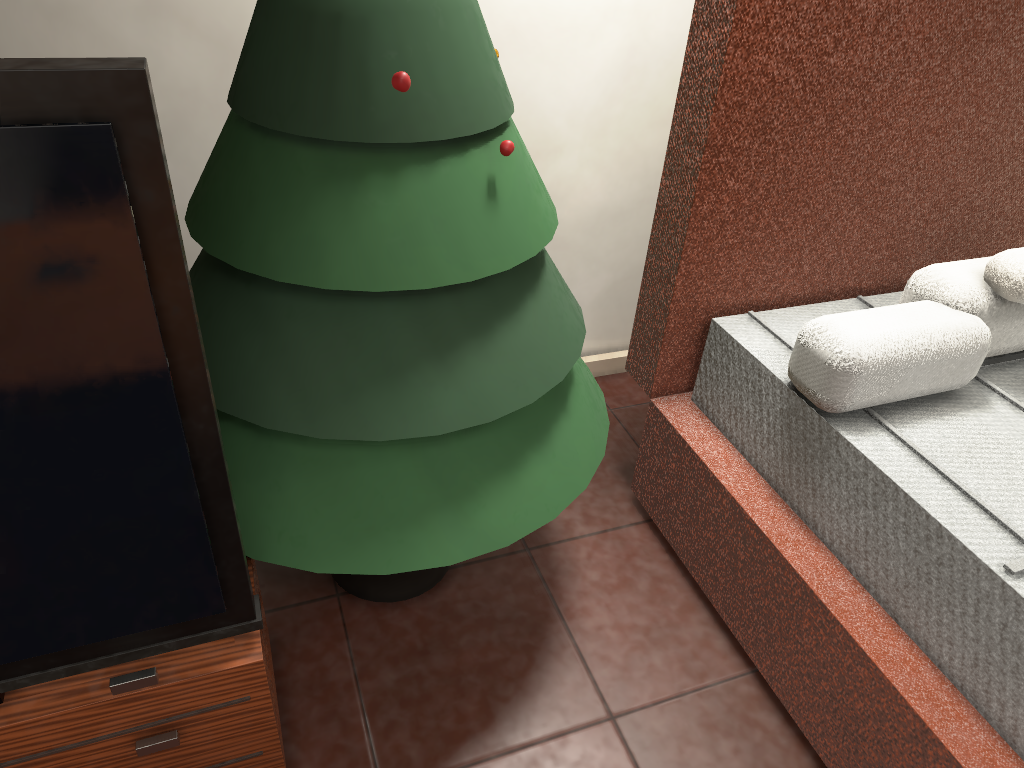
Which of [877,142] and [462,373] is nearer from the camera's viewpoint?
[462,373]

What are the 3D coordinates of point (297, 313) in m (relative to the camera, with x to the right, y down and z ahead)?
(-0.424, -0.139, 1.471)

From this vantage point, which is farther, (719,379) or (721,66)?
(719,379)

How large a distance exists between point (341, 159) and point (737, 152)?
1.14 metres

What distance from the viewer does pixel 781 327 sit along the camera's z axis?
2251mm

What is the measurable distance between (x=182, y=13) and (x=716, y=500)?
2.03 meters

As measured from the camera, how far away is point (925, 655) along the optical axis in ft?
5.54

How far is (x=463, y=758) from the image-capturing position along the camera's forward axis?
187.8 centimetres

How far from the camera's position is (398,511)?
1566 millimetres

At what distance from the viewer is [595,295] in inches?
123.57

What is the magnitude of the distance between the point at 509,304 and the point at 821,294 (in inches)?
52.30

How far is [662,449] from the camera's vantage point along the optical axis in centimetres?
240.8

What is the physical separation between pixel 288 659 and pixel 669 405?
1.37 m

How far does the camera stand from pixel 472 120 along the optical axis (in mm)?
1432

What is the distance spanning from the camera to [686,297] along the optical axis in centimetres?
223.8

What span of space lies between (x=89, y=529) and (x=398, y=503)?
56.9 centimetres

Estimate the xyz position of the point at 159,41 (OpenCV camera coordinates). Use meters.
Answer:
(-0.985, -0.957, 2.079)

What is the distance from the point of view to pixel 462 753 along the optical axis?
6.195 feet

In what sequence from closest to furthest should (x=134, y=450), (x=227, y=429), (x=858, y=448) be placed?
(x=134, y=450) → (x=227, y=429) → (x=858, y=448)

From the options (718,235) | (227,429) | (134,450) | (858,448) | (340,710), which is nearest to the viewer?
(134,450)

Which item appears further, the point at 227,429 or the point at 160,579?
the point at 227,429

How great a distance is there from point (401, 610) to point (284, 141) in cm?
141.2

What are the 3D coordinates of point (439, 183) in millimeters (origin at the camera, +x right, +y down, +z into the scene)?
(-138, -381, 1415)
